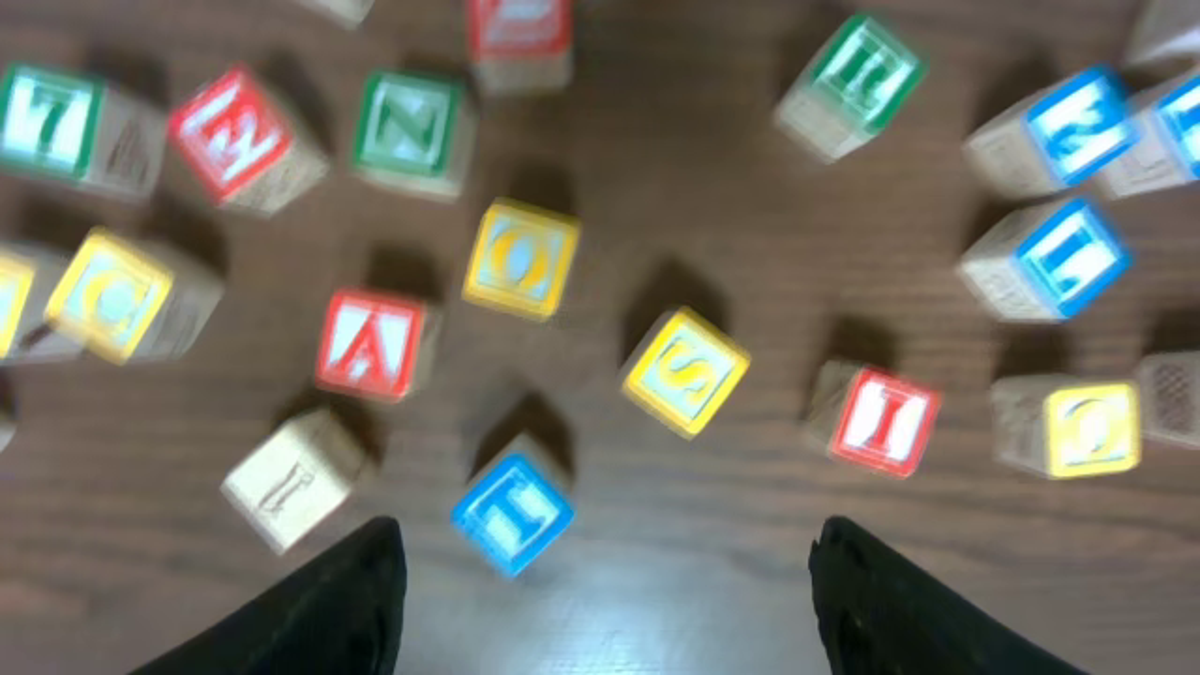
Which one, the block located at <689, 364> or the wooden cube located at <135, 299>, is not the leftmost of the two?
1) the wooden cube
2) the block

2)

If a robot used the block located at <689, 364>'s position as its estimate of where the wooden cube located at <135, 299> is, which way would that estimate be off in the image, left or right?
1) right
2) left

1)

